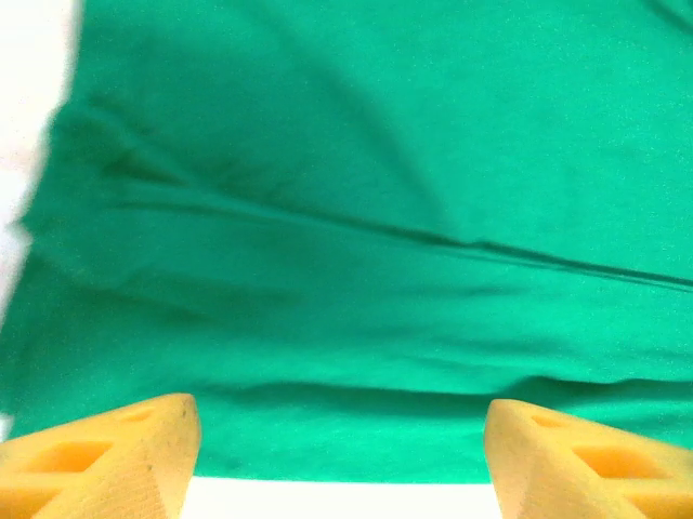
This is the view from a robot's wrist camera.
Report the depth value at the point at <324, 383>. Roughly is fine.
Answer: 6 in
How far are the point at <240, 358> and the point at <60, 18> from each other? Roughly is fine.
Answer: 5 in
I'd like to know which is nearer the camera: the point at <669, 163> or the point at <396, 210>.
Answer: the point at <396, 210>
The point at <60, 18> is how far from the camera? Roughly is fine.
Answer: 5 in
Is the separation between the point at <615, 288> and the camera under 5.4 in?
Answer: no
